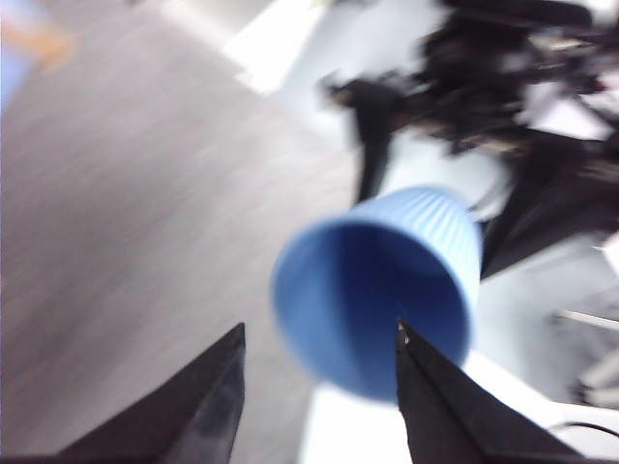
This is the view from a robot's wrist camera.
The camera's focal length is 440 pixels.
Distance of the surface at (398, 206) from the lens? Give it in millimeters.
165 millimeters.
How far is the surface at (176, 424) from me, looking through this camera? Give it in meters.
0.08 meters.
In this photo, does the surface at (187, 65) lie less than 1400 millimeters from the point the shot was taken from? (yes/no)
Yes.
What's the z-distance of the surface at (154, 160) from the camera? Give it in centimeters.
56 centimeters.
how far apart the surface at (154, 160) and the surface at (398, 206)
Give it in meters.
0.47 meters.
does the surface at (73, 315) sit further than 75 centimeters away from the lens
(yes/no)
No.
